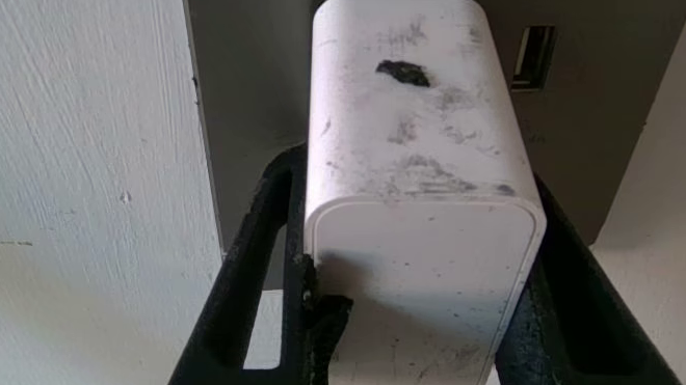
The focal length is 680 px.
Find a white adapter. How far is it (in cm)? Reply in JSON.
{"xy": [424, 204], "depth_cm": 8.5}
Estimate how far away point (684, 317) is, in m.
0.192
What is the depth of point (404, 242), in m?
0.089
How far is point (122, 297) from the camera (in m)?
0.168
